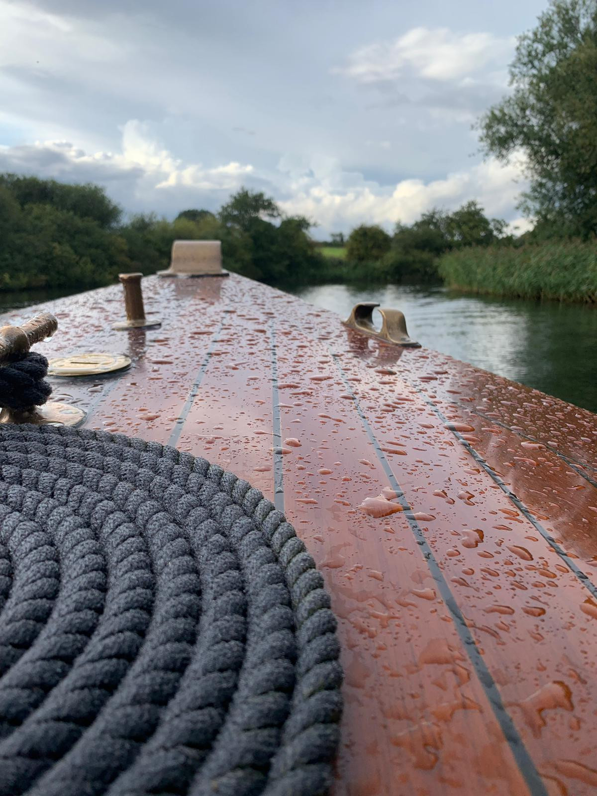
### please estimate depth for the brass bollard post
1.103 meters.

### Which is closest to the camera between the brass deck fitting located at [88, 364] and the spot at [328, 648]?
The spot at [328, 648].

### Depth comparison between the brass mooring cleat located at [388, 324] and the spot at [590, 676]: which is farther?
The brass mooring cleat located at [388, 324].

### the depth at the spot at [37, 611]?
0.522 meters.

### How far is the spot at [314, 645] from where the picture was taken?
0.505 meters.

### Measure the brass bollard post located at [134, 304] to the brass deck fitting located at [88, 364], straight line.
0.255 meters.

